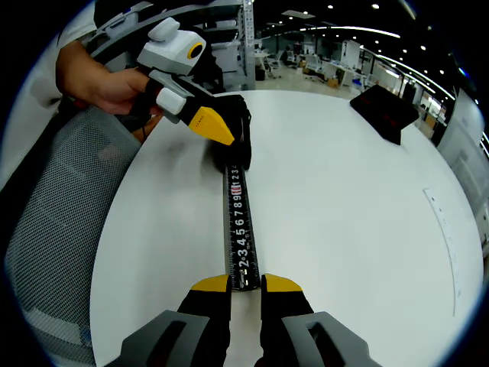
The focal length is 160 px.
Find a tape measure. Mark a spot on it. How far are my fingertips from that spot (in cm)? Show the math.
Where the fingertips would meet: pixel (251, 268), depth ~ 12.5 cm
Tape measure: pixel (243, 271), depth ~ 11.6 cm
Forward = object depth - fingertip depth = 11.6 - 12.5 = -0.9 cm
Right of the fingertips ~ -0.7 cm
Down from the fingertips ~ -0.2 cm
Straight-line distance = sqrt(forward**2 + right**2 + down**2) = sqrt((-0.9)**2 + (-0.7)**2 + (-0.2)**2) = 1.2 cm
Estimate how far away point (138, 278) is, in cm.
12.6
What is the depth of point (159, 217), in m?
0.17
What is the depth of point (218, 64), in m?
0.86
